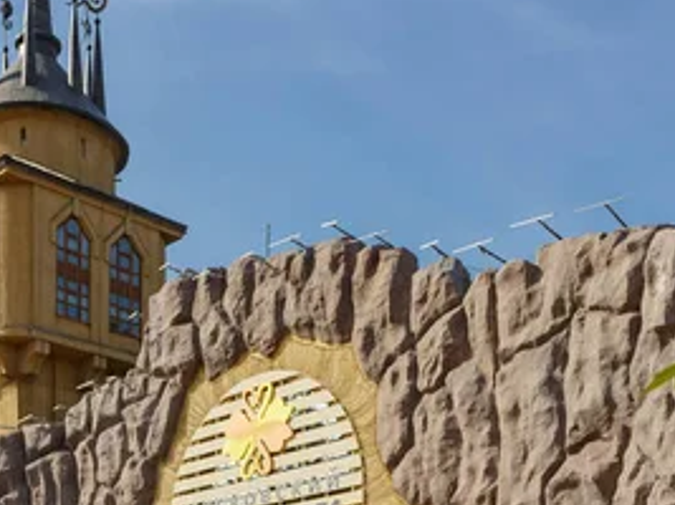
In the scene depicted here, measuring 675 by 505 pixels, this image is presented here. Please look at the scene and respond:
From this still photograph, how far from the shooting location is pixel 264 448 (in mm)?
31315

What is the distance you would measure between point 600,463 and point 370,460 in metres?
5.67

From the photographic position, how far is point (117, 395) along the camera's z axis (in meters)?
35.7

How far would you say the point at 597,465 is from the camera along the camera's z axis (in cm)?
2480

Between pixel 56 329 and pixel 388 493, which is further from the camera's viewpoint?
pixel 56 329

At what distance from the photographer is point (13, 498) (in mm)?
37222

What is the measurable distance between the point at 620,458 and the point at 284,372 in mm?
9001

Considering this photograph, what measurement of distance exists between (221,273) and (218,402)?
126 inches

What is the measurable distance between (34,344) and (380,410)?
1520 centimetres

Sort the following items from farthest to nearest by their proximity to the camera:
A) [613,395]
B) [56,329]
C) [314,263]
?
[56,329] > [314,263] > [613,395]

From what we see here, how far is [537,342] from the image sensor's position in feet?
87.3

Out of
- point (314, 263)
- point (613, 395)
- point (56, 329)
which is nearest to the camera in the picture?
point (613, 395)

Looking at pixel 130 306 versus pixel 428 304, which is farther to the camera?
pixel 130 306

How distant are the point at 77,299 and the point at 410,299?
1621 cm

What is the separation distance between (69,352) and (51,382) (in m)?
1.03

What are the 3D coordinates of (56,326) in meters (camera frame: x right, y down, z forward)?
(-8.21, 2.18, 41.40)

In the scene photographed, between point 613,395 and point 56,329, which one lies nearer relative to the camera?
point 613,395

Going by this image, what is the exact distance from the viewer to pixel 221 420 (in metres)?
32.6

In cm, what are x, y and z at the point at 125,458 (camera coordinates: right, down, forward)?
(-525, 509, 3492)

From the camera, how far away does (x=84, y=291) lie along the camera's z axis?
42.8 m

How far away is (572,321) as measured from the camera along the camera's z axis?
26.2 meters

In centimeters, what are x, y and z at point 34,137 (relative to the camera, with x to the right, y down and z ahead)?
(-921, -349, 4321)

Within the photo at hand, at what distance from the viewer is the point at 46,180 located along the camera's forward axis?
41599 mm
